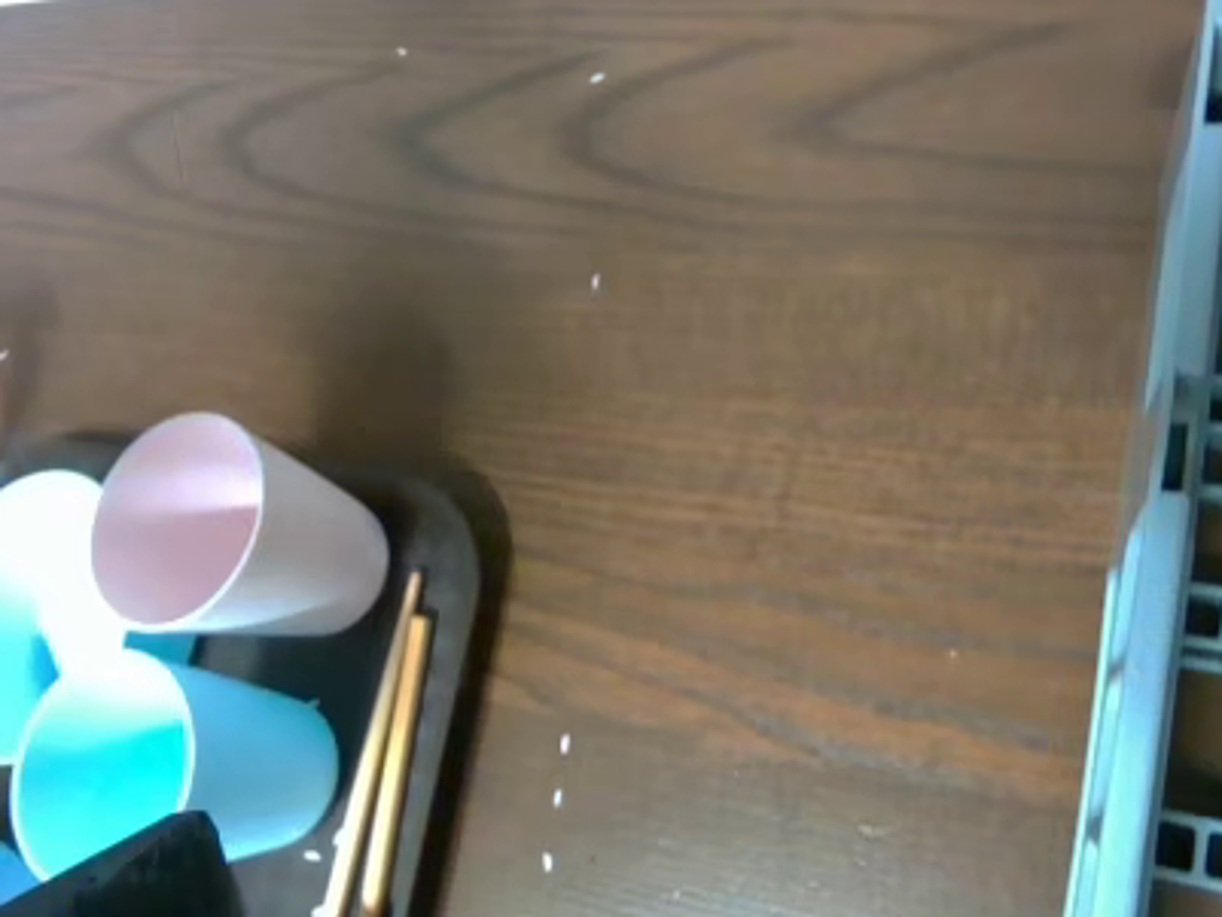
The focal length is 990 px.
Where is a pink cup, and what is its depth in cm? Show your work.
Location: (272, 534)
Edge pixels: (236, 630), (242, 429)
Apparent size = sqrt((242 - 236)**2 + (630 - 429)**2) = 201 px
True size ~ 6.9 cm
Distance from the camera = focal length * true size / apparent size = 990 * 6.9 / 201 = 34.0 cm
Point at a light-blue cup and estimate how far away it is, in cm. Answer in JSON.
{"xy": [156, 738], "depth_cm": 35.3}
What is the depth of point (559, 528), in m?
0.387
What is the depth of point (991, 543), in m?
0.333
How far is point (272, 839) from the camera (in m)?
0.361
